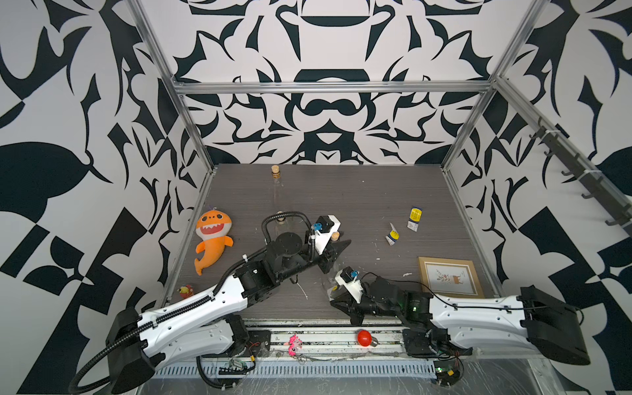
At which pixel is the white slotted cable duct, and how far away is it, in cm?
(265, 369), 71.7 cm
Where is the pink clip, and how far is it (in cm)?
(295, 344), 75.1 cm
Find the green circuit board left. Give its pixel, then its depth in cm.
(236, 366), 69.4 cm
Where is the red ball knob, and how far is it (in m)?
(364, 338), 0.737 m
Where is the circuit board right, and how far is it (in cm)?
(447, 372), 71.7 cm
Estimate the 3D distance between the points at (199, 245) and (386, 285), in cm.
67.0
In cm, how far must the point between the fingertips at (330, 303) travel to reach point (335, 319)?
9.7
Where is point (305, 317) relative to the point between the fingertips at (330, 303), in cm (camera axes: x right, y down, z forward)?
-7.9, 7.4, 6.5
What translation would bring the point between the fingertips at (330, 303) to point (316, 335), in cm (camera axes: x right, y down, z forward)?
-4.2, 11.5, 3.5
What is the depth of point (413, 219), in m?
1.044
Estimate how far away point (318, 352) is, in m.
0.745
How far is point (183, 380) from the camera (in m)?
0.698
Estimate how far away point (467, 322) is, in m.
0.522
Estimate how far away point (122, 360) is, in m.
0.391
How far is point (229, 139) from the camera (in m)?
1.141
